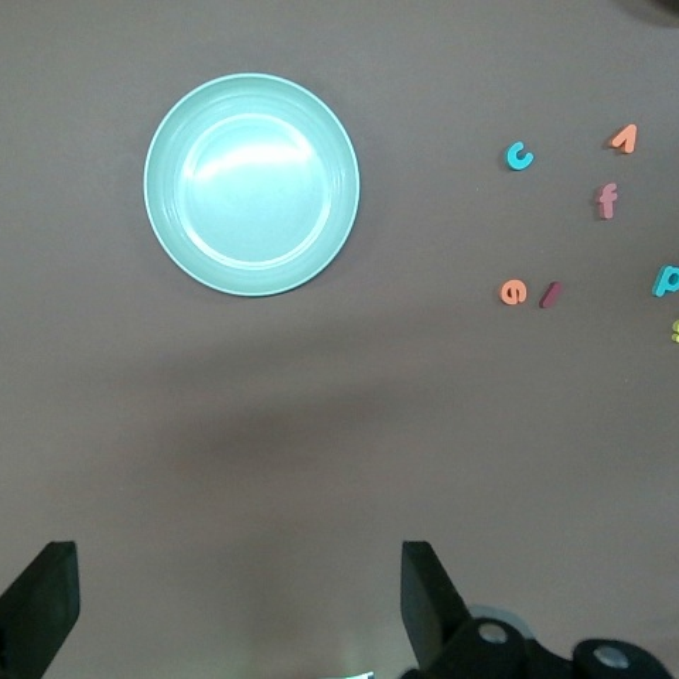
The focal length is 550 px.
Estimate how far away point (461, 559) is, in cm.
61.5
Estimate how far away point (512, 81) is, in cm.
50.8
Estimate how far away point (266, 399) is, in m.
0.569
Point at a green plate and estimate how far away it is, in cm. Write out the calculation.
Pixel: (251, 180)
Edge pixels: (251, 74), (251, 294)
Apparent size = 294 - 74 = 220 px
Real size ≈ 19.7 cm
Depth = focal length × real size / apparent size = 550 × 19.7 / 220 = 49.2 cm
